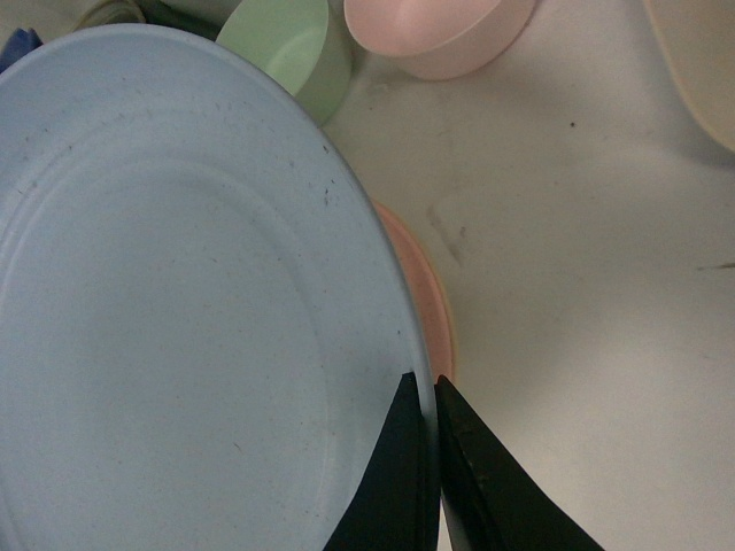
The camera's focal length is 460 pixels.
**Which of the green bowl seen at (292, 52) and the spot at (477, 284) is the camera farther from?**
The green bowl seen at (292, 52) is further.

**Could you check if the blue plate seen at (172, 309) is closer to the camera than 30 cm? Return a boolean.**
True

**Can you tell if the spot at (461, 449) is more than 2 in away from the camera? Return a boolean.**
True

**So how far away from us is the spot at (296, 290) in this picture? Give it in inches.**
Its depth is about 4.9 in.

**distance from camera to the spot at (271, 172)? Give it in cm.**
About 12.6 cm.

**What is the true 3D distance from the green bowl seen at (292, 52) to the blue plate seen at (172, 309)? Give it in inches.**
Around 11.3 in.

